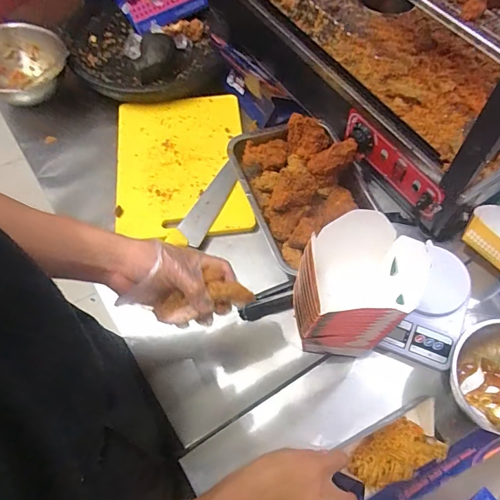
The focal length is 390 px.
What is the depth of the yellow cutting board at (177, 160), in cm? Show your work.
Edges: (178, 100), (178, 243)
True size ≈ 27.4 cm
Size in pixels = 243 − 100 = 143 px
Distance = focal length × true size / size in pixels = 390 × 27.4 / 143 = 74.7 cm
